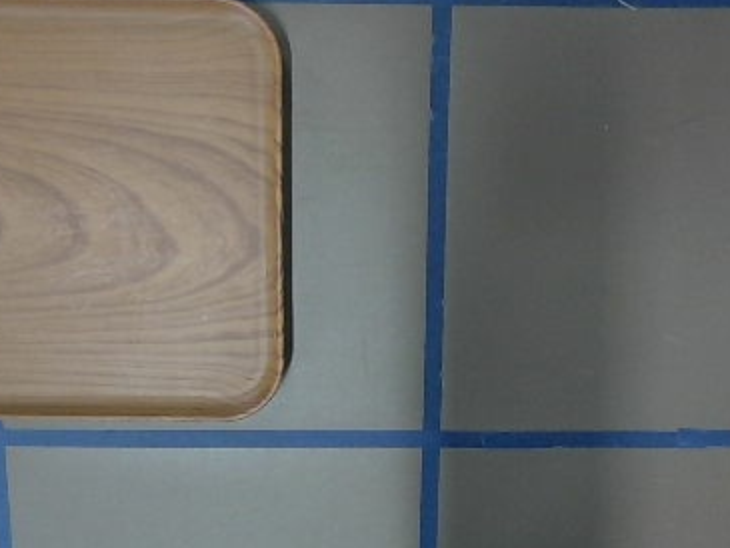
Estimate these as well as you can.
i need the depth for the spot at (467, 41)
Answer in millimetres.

approximately 476 millimetres

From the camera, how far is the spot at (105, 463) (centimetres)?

approximately 52.5 centimetres

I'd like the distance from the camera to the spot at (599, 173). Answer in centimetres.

approximately 48.9 centimetres

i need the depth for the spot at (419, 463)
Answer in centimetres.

approximately 52.3 centimetres

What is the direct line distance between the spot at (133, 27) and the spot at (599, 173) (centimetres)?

approximately 25.3 centimetres

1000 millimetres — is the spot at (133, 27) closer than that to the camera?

yes

